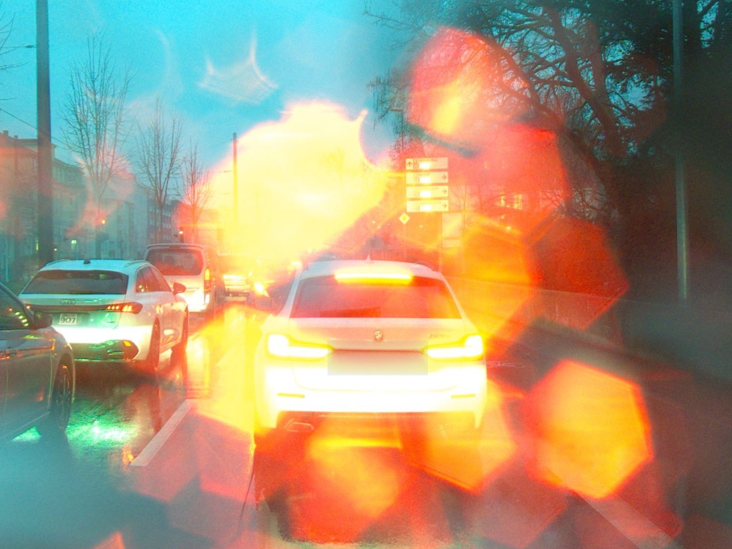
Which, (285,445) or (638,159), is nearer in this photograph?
(285,445)

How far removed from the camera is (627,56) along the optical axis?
1443 centimetres

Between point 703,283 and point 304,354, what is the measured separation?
10.2 m

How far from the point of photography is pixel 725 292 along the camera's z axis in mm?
13606

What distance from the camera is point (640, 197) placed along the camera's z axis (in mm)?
15637

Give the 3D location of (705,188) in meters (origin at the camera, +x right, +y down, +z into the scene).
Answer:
(5.37, -1.30, 13.78)

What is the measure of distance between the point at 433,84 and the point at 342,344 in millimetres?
26028

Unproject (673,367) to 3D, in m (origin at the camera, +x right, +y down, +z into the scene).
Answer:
(4.00, 1.16, 11.37)

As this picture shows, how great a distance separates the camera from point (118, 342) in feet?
33.9

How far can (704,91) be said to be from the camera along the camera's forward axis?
46.2 feet

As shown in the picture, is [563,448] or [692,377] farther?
[692,377]

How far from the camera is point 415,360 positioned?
20.3ft

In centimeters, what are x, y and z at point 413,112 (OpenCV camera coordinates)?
(163, -532, 2954)

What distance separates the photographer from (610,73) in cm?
1540

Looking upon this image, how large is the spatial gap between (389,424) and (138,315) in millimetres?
5354

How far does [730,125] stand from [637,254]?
349cm

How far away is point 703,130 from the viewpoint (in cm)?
1433

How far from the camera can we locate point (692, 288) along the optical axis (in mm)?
12469

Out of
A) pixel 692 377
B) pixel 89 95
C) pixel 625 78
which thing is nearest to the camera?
pixel 692 377

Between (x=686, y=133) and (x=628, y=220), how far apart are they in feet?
13.2

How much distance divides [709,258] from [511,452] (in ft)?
30.9

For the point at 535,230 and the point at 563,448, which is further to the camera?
the point at 535,230

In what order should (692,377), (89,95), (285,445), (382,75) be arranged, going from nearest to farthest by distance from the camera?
(285,445) → (692,377) → (89,95) → (382,75)
